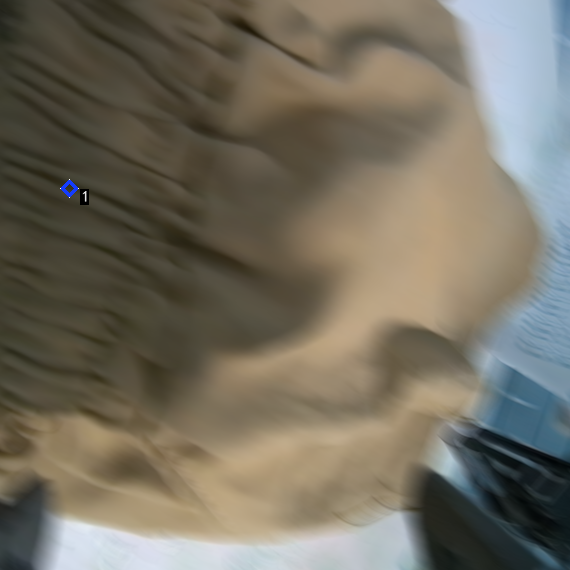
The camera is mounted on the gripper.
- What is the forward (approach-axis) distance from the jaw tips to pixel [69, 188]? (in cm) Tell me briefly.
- Roughly 3.9 cm ahead of the tips.
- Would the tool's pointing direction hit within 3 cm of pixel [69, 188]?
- no
